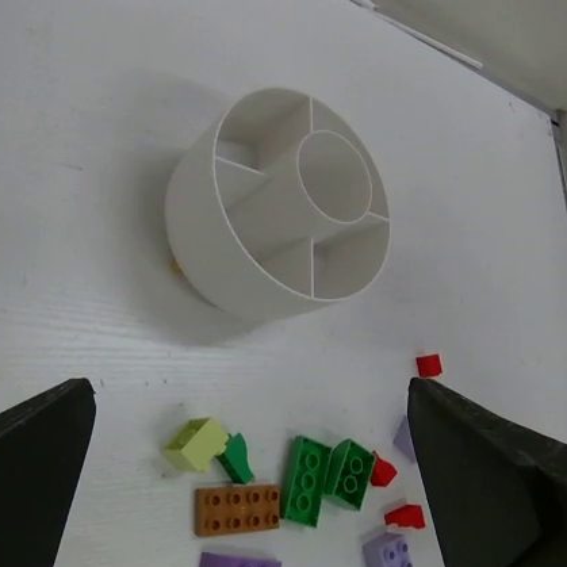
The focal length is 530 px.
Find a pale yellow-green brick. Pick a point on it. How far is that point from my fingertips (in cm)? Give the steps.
Where the fingertips would meet: pixel (246, 390), depth ≈ 14.9 cm
Pale yellow-green brick: pixel (202, 439), depth ≈ 34.2 cm
Forward = object depth - fingertip depth = 34.2 - 14.9 = 19.3 cm
Right of the fingertips ≈ -3.6 cm
Down from the fingertips ≈ 5.3 cm
Straight-line distance = √(forward² + right² + down²) = √(19.3² + (-3.6)² + 5.3²) = 20.3 cm
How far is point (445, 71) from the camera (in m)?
0.655
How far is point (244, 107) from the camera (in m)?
0.352
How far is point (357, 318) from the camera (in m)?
0.484
